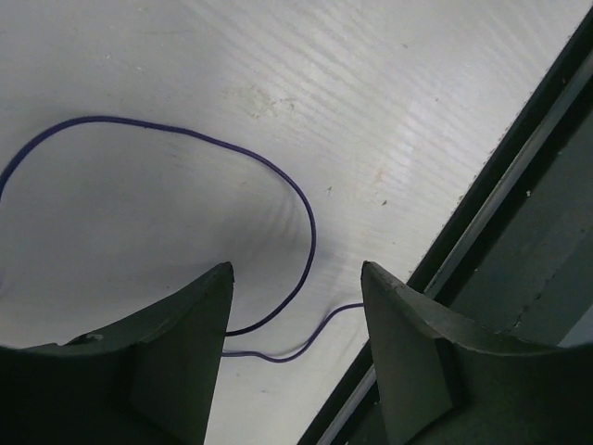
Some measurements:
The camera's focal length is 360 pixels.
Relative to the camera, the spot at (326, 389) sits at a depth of 8.3 inches.
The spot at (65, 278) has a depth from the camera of 5.1 inches.
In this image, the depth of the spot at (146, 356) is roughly 2.7 inches.
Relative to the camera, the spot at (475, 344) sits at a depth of 2.7 inches.
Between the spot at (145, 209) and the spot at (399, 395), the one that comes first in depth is the spot at (399, 395).
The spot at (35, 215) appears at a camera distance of 4.6 inches.
